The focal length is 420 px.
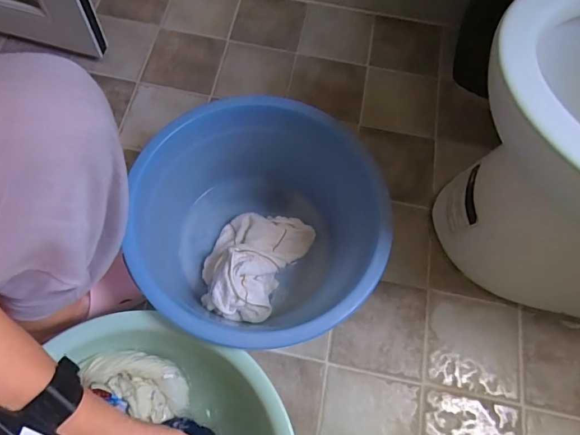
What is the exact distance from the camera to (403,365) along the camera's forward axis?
673 millimetres

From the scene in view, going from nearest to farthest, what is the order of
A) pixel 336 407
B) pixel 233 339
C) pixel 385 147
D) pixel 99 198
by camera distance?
pixel 99 198
pixel 233 339
pixel 336 407
pixel 385 147

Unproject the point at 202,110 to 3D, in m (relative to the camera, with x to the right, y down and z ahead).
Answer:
(-0.134, -0.163, 0.625)

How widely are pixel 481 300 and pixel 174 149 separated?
566 mm

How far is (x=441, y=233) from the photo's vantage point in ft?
2.42

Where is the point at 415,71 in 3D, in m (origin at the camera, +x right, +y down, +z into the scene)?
(0.272, -0.318, 0.929)

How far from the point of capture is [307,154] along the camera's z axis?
2.310 ft

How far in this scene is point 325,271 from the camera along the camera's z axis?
67.2 centimetres

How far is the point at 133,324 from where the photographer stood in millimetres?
531

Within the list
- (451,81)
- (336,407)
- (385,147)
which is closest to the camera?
(336,407)

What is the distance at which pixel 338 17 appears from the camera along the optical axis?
98.2 cm

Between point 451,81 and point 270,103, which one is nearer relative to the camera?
point 270,103

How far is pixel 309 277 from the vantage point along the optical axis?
689 millimetres

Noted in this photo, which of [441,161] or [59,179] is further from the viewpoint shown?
[441,161]

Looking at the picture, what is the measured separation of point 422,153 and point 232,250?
1.432 feet

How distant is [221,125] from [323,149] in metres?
0.17

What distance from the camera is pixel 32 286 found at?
372 mm

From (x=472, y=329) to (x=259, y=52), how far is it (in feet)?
2.25

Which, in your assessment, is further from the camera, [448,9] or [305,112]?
[448,9]

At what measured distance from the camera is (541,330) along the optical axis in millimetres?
710

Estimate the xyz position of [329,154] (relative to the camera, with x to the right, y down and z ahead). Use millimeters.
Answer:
(65, -103, 691)

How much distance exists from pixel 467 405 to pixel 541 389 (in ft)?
0.40

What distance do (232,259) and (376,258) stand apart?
21.3cm
